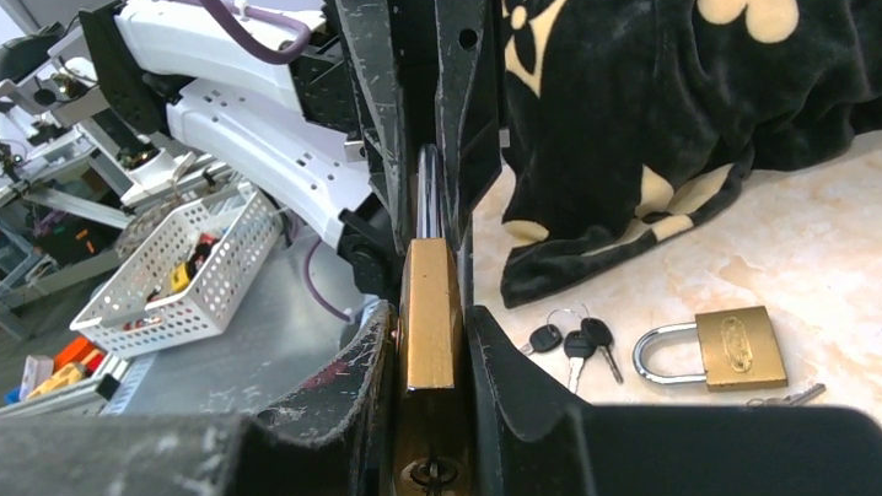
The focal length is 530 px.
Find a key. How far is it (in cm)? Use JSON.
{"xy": [595, 329], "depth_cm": 45.0}
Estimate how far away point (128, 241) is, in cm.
156.2
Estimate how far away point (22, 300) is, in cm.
312.0
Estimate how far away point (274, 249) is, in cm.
83.5
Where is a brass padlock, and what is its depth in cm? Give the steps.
Location: (743, 365)
Endpoints: (633, 360), (778, 346)
Span in the image = sqrt((778 - 633)^2 + (360 - 346)^2) = 146 px
Physical span: about 10.0 cm
Depth = focal length * physical span / span in the image = 530 * 10.0 / 146 = 36.3 cm
